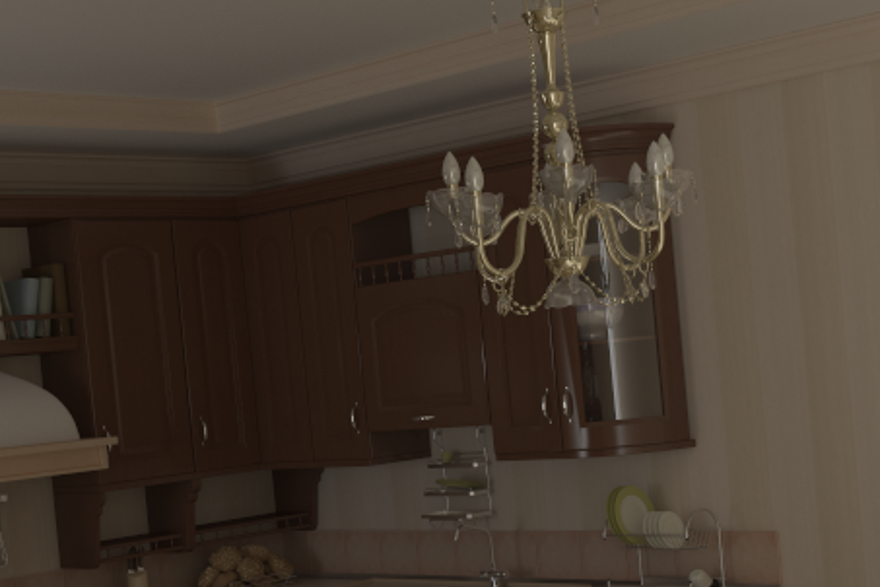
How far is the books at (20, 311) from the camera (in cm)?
593.9
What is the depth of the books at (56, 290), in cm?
602.0
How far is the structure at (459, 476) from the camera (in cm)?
612.3
